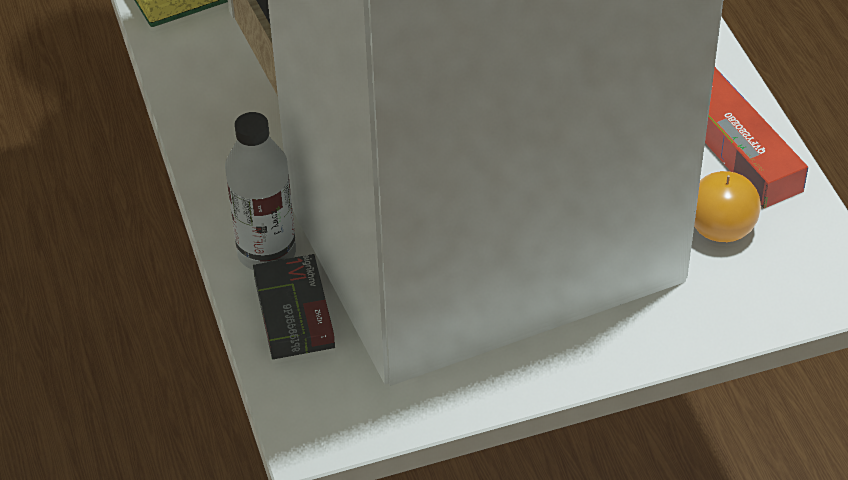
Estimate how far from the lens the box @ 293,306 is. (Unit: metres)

about 1.74m

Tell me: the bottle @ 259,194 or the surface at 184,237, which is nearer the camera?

the bottle @ 259,194

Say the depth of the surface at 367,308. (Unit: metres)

about 1.67m

